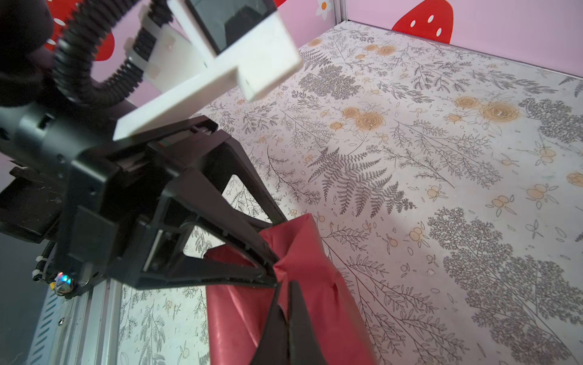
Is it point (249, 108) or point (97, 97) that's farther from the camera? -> point (249, 108)
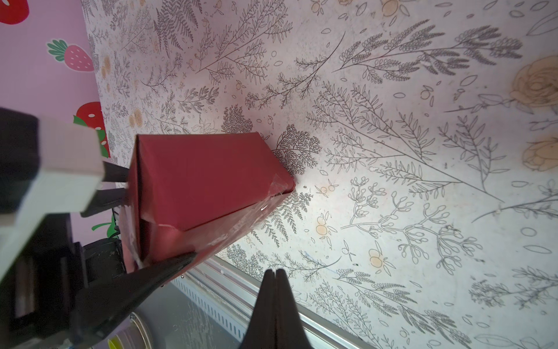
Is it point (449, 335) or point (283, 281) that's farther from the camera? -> point (449, 335)
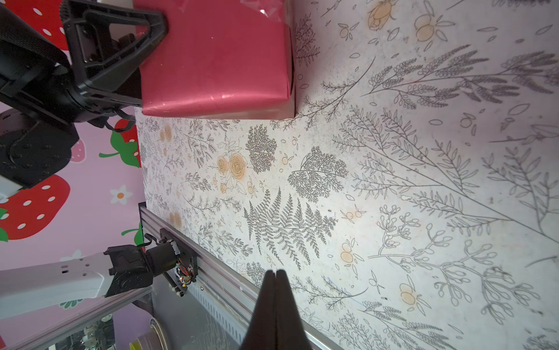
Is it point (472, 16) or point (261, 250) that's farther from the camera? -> point (261, 250)
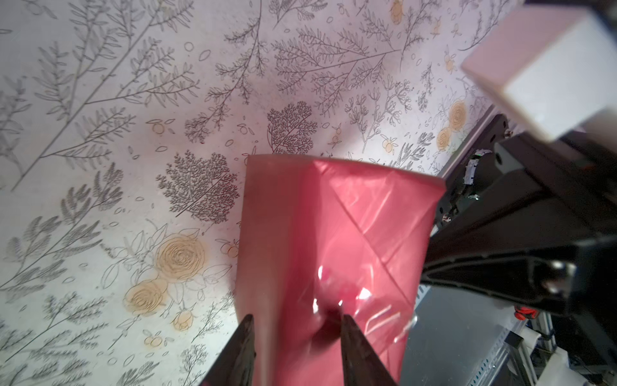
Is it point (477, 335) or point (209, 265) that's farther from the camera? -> point (477, 335)
